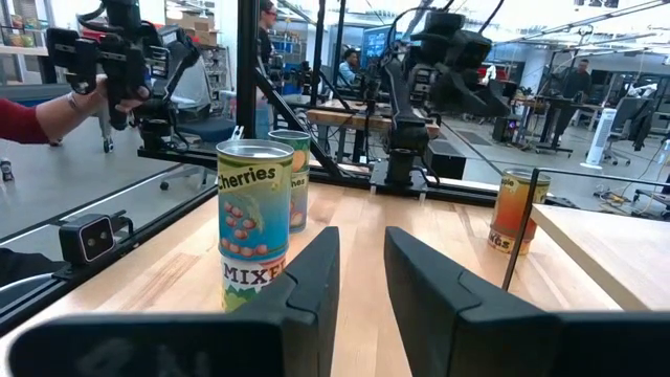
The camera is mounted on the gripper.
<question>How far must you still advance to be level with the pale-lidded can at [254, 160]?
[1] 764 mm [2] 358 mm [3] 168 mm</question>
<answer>3</answer>
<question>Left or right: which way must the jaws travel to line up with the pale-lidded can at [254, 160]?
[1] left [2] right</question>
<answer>1</answer>
